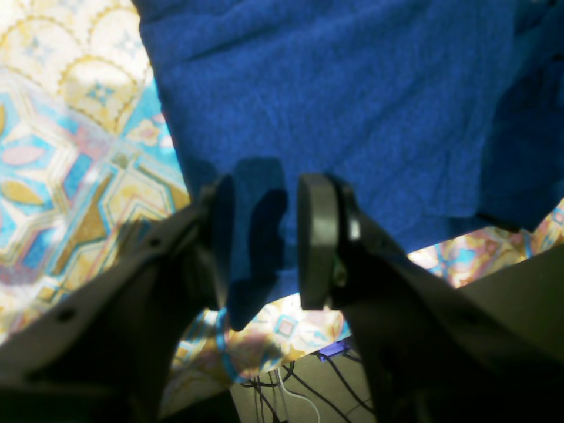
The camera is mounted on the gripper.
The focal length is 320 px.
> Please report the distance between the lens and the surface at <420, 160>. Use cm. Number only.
21.3
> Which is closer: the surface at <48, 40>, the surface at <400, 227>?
surface at <48, 40>
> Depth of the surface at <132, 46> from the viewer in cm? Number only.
15.9
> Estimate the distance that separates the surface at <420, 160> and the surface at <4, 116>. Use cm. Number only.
23.1
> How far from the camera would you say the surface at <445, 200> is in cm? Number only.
22.3
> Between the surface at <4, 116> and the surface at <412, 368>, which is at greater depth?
surface at <4, 116>
